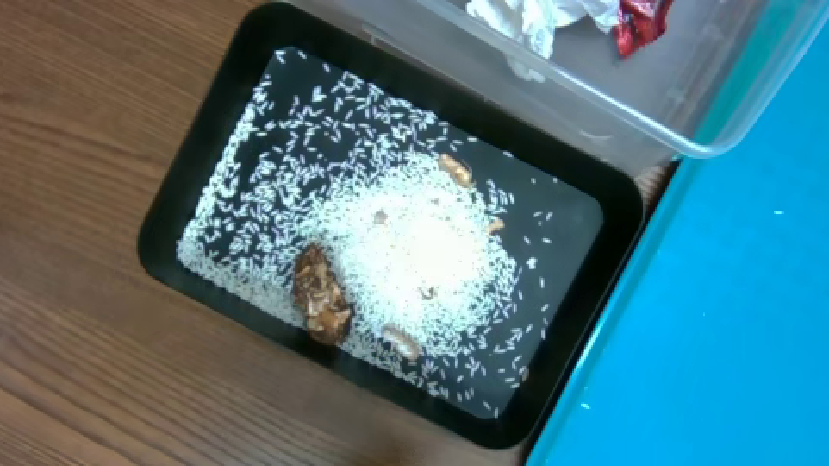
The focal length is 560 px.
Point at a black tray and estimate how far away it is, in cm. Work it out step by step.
Pixel: (280, 26)
Opposite edges: (191, 127), (589, 326)
Span in pixels = √((589 - 191)² + (326 - 127)²) = 445 px
Physical span ≈ 28.3 cm
Distance = focal length · physical span / span in pixels = 560 · 28.3 / 445 = 35.6 cm
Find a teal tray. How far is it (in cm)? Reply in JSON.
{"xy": [752, 396], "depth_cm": 37.0}
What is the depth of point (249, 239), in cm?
37.9
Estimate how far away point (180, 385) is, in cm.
38.4
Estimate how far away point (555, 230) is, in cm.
37.1
